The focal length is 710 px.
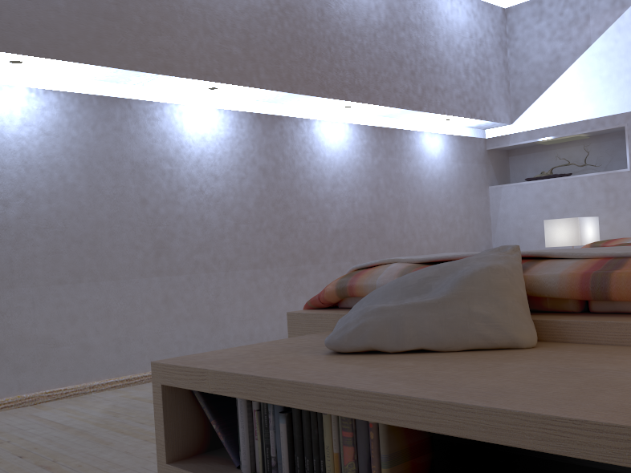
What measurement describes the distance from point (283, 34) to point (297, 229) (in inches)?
40.7

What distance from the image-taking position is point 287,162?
392 centimetres

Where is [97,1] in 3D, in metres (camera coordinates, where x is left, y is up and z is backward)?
(0.90, 0.97, -2.95)

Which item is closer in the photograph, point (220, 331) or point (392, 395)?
point (392, 395)

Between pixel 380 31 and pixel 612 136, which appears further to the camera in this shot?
pixel 612 136

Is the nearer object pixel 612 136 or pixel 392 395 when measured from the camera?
pixel 392 395

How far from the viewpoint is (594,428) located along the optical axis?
940 millimetres

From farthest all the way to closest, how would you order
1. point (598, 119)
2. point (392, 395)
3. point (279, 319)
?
1. point (598, 119)
2. point (279, 319)
3. point (392, 395)

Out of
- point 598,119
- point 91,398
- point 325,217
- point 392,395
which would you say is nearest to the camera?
point 392,395

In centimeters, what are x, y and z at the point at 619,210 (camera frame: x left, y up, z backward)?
(-194, 17, -459)

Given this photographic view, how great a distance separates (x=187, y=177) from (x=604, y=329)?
2.32m

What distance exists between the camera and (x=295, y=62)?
3.70 metres

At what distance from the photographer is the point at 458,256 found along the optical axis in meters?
2.14

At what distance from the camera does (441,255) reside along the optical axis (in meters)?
2.32

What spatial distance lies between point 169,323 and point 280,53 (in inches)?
57.7

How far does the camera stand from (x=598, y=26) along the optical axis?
4663 millimetres

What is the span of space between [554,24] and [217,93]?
8.48 feet

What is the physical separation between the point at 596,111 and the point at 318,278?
2198mm

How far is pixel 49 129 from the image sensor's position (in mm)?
3005

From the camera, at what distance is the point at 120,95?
10.6ft

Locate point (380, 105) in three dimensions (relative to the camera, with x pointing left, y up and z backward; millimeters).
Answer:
(-373, 759, -4145)

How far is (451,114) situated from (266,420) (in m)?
3.43

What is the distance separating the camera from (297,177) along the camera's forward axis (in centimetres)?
397
